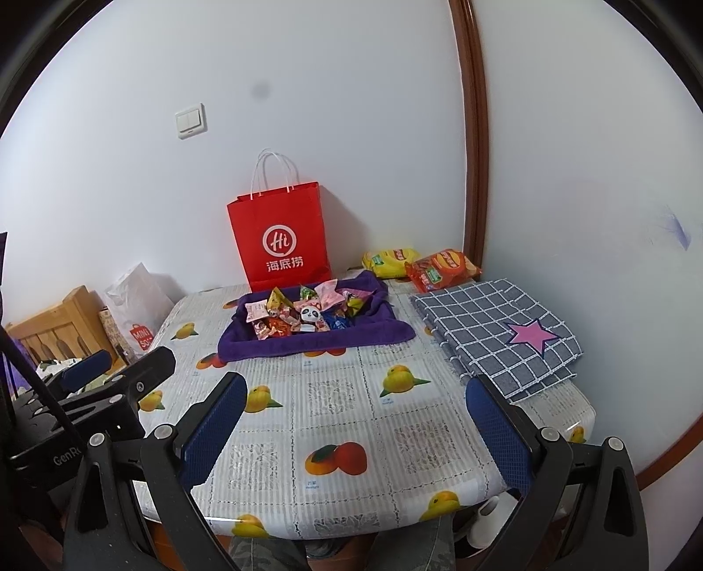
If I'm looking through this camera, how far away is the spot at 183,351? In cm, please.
53.2 centimetres
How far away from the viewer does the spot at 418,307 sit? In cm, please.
58.8 centimetres
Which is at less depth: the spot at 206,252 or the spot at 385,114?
the spot at 385,114
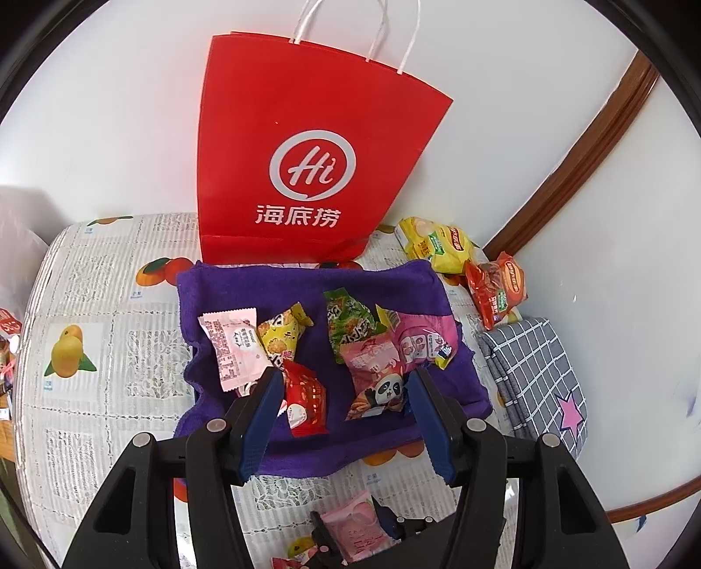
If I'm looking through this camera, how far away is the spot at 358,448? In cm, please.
22.3 centimetres
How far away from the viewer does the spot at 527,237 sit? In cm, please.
57.7 centimetres
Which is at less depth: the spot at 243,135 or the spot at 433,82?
the spot at 243,135
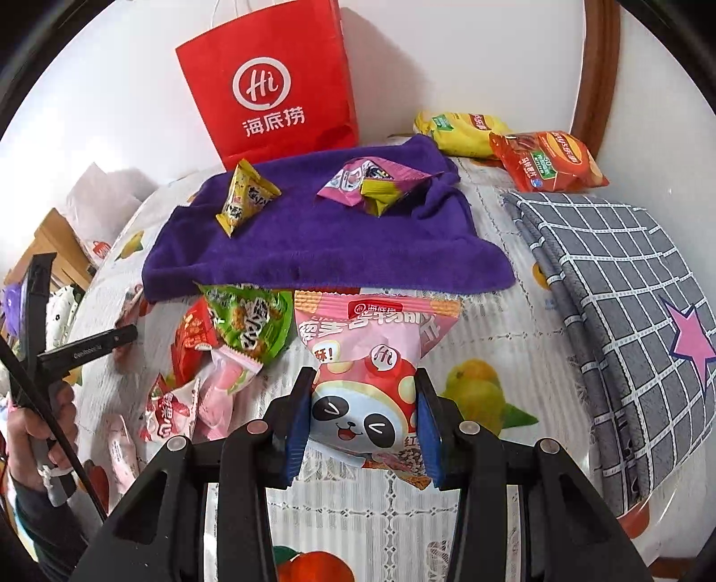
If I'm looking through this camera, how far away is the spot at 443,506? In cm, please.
12.4 centimetres
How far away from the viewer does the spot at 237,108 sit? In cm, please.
29.2 centimetres
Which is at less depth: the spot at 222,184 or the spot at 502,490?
the spot at 502,490
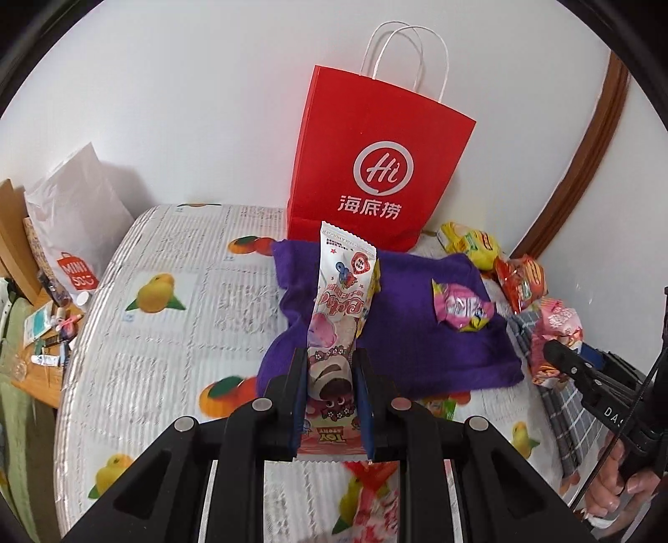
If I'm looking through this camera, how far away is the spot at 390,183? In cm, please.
33.0 centimetres
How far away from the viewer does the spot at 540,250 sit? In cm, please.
57.5 centimetres
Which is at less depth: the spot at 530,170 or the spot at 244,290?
the spot at 244,290
